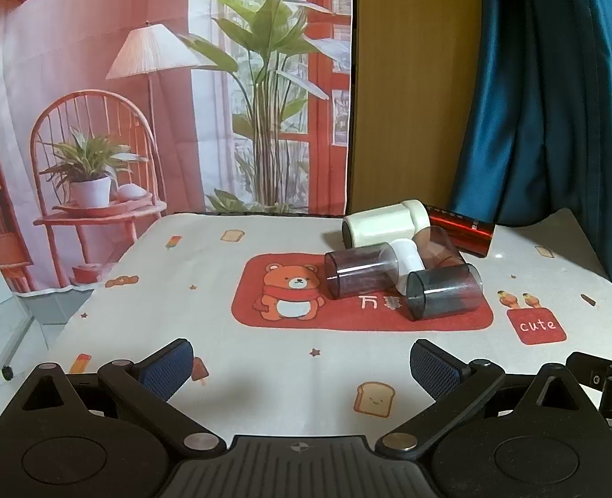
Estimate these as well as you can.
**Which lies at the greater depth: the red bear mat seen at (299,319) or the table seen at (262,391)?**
red bear mat

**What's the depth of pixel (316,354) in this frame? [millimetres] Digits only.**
379

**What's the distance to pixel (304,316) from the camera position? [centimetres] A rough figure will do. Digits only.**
43

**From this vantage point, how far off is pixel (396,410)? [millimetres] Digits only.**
310

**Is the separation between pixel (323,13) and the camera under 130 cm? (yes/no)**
yes

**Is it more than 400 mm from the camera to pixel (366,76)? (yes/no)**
yes

